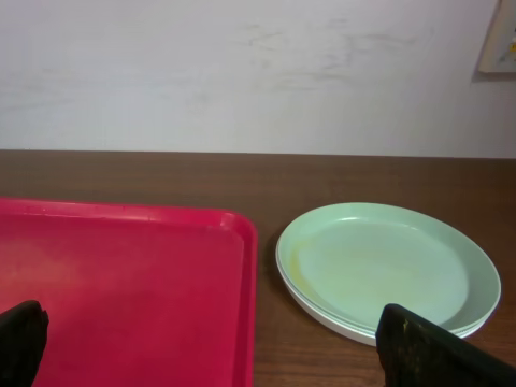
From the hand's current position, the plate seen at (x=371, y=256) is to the right.
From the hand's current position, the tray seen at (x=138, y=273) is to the left.
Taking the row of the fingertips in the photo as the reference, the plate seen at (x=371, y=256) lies above it.
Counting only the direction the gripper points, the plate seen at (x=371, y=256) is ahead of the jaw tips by 22.8 cm.
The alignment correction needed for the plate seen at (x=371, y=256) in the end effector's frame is 16.5 cm to the right and 13.8 cm down.
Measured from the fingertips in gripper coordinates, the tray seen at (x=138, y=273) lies 7.4 cm to the left, 15.2 cm down and 21.6 cm forward.
